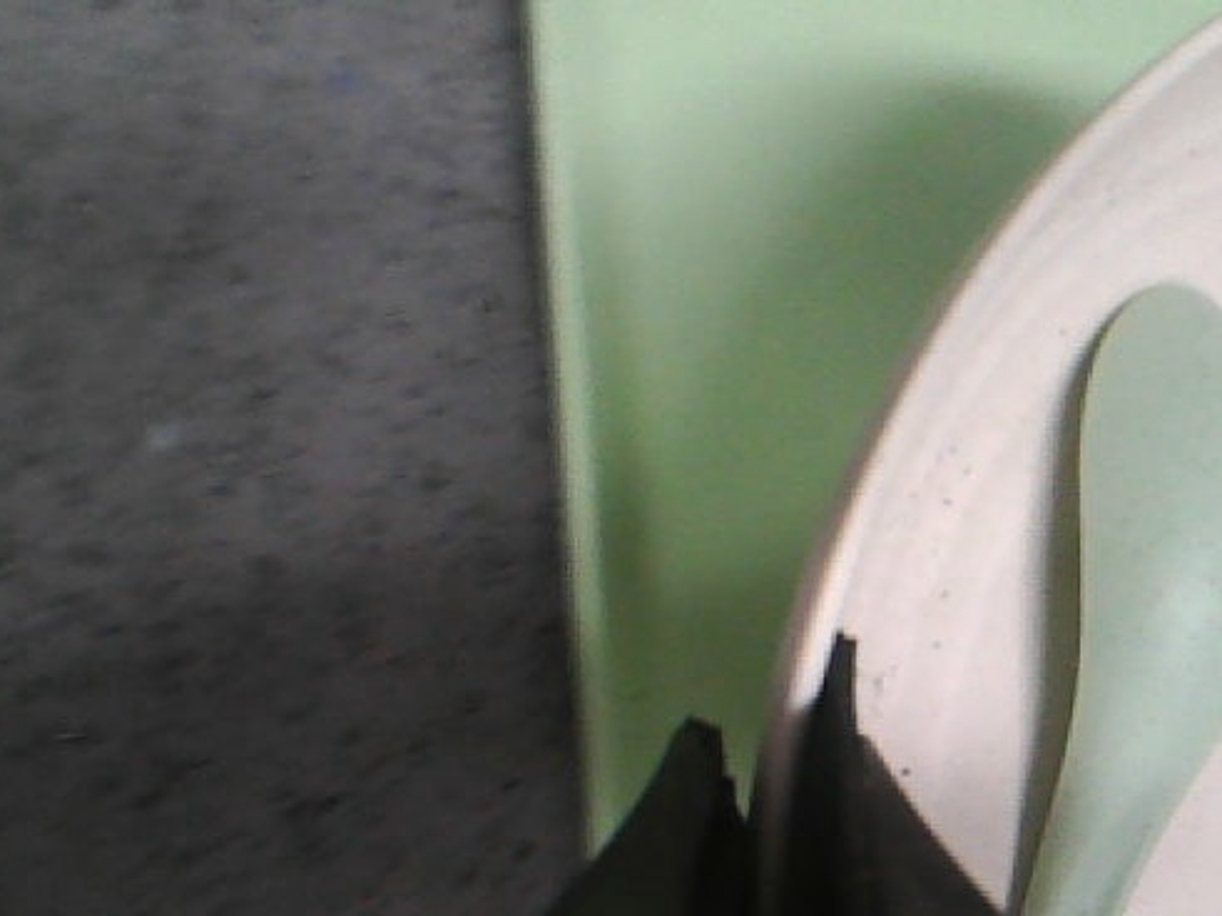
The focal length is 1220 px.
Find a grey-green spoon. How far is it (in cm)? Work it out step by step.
Pixel: (1185, 454)
Endpoints: (1143, 861), (1211, 303)
Size in pixels = sqrt((1211 - 1143)^2 + (861 - 303)^2) = 562 px
Real size ≈ 7.8 cm
Distance from the camera = focal length * real size / size in pixels = 1220 * 7.8 / 562 = 16.9 cm
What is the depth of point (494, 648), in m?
0.194
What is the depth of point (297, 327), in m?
0.184
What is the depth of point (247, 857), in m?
0.172
